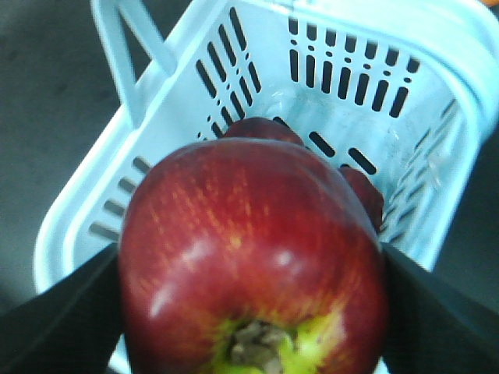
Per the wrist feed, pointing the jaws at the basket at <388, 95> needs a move up.
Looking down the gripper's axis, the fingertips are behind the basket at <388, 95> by 23 cm.
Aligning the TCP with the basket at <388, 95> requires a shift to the right.
